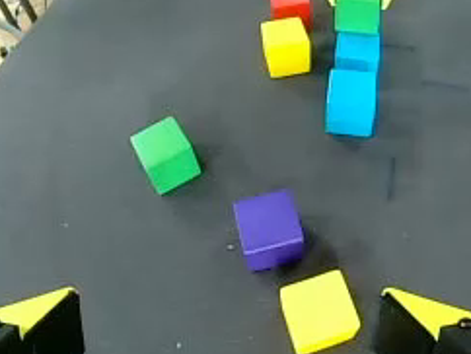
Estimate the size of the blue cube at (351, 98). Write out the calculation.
Actual size ≈ 4.1 cm
Edge pixels: (347, 134), (355, 70)
Size in the image = √((355 − 347)² + (134 − 70)²) = 64 px
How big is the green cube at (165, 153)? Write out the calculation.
Actual size ≈ 3.9 cm
Edge pixels: (152, 125), (180, 183)
Size in the image = √((180 − 152)² + (183 − 125)²) = 64 px
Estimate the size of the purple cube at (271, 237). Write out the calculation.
Actual size ≈ 3.7 cm
Edge pixels: (261, 195), (278, 264)
Size in the image = √((278 − 261)² + (264 − 195)²) = 71 px
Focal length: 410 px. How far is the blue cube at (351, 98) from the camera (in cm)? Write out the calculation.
Depth = focal length × actual size ÷ size in the image = 410 × 4.1 ÷ 64 = 26.3 cm
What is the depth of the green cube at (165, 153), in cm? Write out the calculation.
Depth = focal length × actual size ÷ size in the image = 410 × 3.9 ÷ 64 = 25.0 cm
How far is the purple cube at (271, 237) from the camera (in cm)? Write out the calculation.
Depth = focal length × actual size ÷ size in the image = 410 × 3.7 ÷ 71 = 21.4 cm
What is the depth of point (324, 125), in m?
0.270
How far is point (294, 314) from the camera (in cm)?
17.2
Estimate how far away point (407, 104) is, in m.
0.272
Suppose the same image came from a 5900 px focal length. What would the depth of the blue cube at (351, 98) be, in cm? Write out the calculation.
Depth = focal length × actual size ÷ size in the image = 5900 × 4.1 ÷ 64 = 378.0 cm
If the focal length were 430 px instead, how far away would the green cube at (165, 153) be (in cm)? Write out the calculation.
Depth = focal length × actual size ÷ size in the image = 430 × 3.9 ÷ 64 = 26.2 cm
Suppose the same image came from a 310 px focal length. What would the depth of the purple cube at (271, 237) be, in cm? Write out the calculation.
Depth = focal length × actual size ÷ size in the image = 310 × 3.7 ÷ 71 = 16.2 cm
